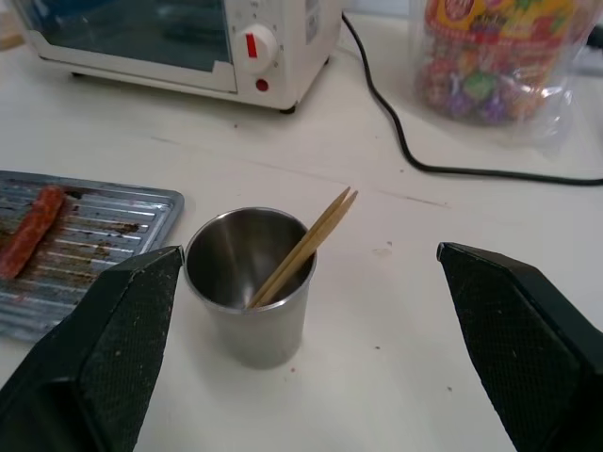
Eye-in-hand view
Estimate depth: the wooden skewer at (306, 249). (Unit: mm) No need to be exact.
186 mm
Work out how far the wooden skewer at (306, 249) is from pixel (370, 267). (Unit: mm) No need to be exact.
98 mm
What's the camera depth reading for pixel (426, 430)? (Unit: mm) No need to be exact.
196 mm
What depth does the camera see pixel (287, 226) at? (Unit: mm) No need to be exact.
210 mm
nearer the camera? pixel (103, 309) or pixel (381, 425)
pixel (103, 309)
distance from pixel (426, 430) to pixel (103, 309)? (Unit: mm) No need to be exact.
192 mm
